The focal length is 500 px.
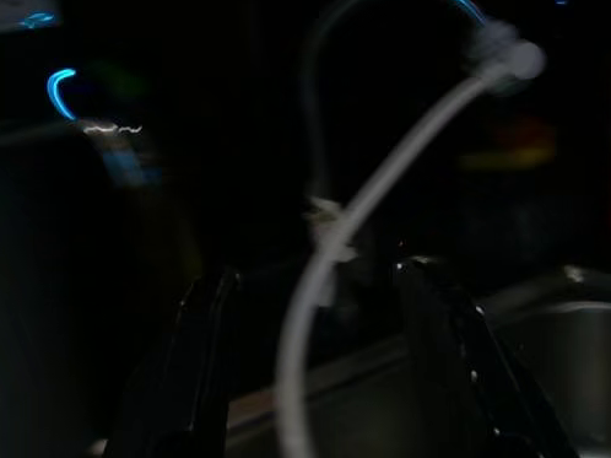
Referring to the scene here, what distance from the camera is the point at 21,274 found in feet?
1.001

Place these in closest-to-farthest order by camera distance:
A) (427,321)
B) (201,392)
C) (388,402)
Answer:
(201,392)
(427,321)
(388,402)

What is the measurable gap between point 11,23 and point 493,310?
49.8cm

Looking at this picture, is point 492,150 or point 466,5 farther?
point 492,150

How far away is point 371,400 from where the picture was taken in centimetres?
44.4

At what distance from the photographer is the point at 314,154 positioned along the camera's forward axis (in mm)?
450

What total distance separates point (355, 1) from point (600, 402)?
446mm

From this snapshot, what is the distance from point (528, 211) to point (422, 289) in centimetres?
50.3

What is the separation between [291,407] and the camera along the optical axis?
11.60 inches

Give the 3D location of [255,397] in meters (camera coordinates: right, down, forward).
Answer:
(-0.042, 0.139, 0.418)

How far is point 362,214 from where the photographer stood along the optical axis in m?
0.364

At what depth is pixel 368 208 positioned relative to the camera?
36.6 cm

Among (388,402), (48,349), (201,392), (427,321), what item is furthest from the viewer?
(388,402)

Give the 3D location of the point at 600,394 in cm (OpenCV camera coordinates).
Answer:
(28.8, 16.2, 50.6)

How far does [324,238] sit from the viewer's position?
0.466 m

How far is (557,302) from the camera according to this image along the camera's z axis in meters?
0.513

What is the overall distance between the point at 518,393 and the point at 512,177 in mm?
513

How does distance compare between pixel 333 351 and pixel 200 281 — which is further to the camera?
pixel 333 351

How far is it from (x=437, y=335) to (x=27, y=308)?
30.2cm

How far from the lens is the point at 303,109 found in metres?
0.443

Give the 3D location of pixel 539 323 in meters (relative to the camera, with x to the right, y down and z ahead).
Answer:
(0.229, 0.093, 0.505)

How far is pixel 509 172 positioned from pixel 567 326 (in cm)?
16.4

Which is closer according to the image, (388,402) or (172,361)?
(172,361)
